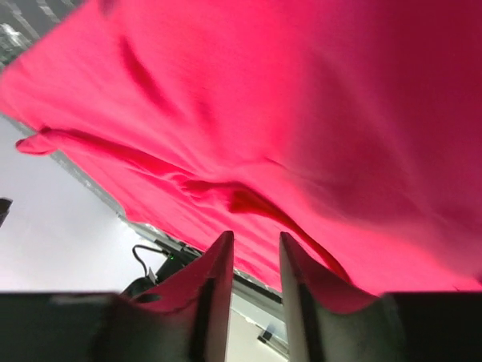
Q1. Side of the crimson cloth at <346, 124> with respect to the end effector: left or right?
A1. Right

